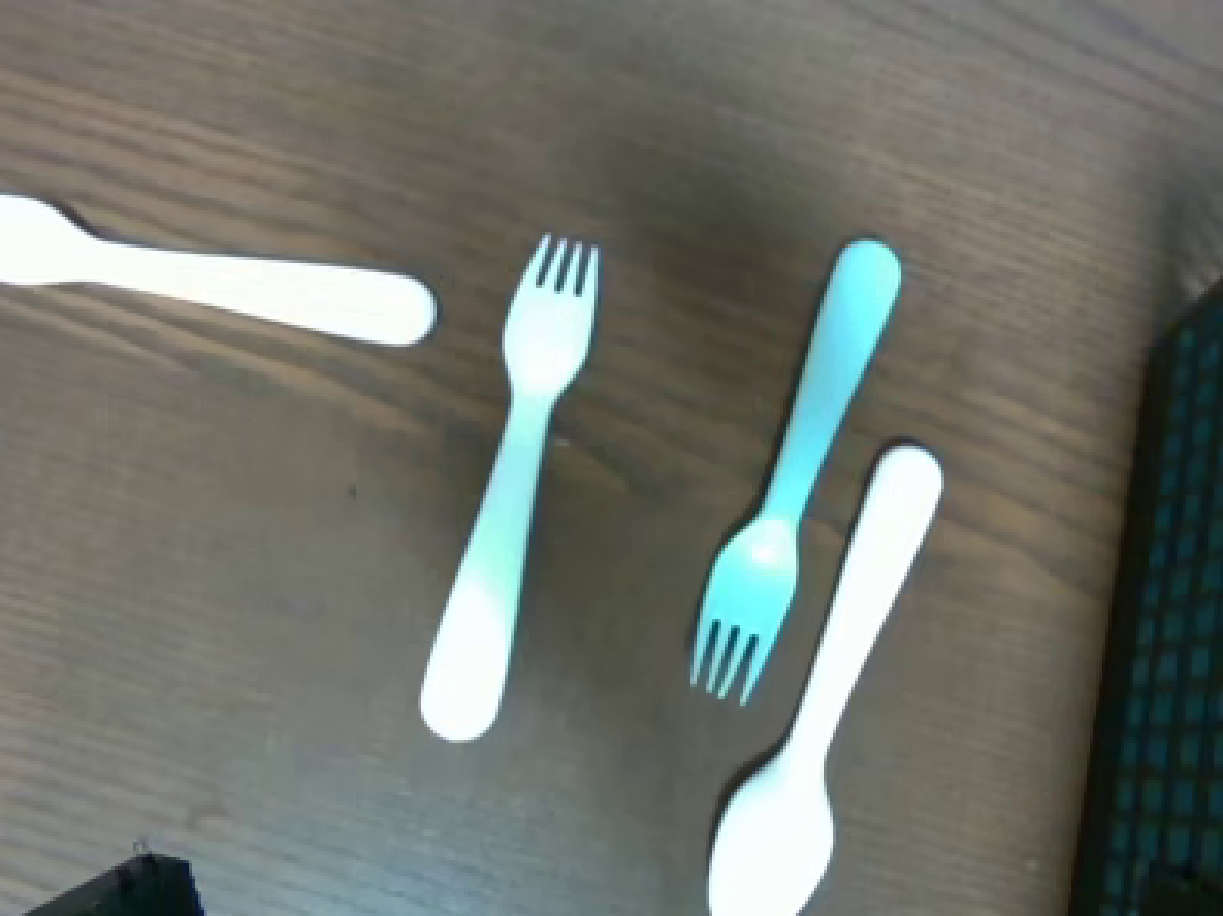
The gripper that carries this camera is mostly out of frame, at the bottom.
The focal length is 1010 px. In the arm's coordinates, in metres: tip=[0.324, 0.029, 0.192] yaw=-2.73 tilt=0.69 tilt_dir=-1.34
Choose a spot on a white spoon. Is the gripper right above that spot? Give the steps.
White spoon: at (815, 741)
Where the gripper would land: (553, 823)
Gap right in the image ≈ 0.077 m
Gap up in the image ≈ 0.024 m
Image right, in the arm's axes = (cos(yaw), sin(yaw)) = (cos(-2.73), sin(-2.73)) = (-0.916, -0.400)
Image up, in the arm's axes = (-sin(yaw), cos(yaw)) = (0.400, -0.916)
Move = gap right · image right + gap up · image up = 0.077 · (-0.916, -0.400) + 0.024 · (0.400, -0.916) = (-0.061, -0.053) m
Goal = tip + move = (0.324, 0.029) + (-0.061, -0.053) = (0.263, -0.024) m
Length of the move = √((-0.061)² + (-0.053)²) = 0.081 m
Lined up (within 0.02 m)? 0.081 ≥ 0.02, so no
